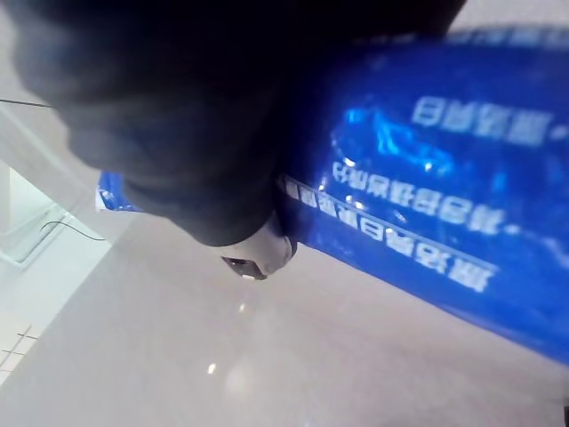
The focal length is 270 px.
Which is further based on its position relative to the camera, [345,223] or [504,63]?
[345,223]

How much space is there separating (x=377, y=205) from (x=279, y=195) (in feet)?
0.10

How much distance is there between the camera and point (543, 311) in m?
0.06

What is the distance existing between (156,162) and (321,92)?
0.136ft

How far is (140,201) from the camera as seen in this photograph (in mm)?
70

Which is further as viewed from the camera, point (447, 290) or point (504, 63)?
point (447, 290)

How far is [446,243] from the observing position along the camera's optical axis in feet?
0.20

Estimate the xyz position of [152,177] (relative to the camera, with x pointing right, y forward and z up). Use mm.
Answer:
(-28, 61, 11)

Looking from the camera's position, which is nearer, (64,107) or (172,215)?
(64,107)

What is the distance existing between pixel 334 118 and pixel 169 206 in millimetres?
47

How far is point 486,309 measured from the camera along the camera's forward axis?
0.208ft

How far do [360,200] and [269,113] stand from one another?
0.03m

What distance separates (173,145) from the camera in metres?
0.05

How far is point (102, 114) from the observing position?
4.9 cm

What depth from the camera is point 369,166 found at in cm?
6.4

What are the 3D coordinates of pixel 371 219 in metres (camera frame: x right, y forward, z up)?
(0.025, 0.070, 0.001)

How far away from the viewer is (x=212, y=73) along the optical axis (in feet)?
0.15

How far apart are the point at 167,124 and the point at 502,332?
89 mm

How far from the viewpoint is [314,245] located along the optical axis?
9.2cm

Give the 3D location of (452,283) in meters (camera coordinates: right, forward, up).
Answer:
(0.043, 0.066, -0.015)
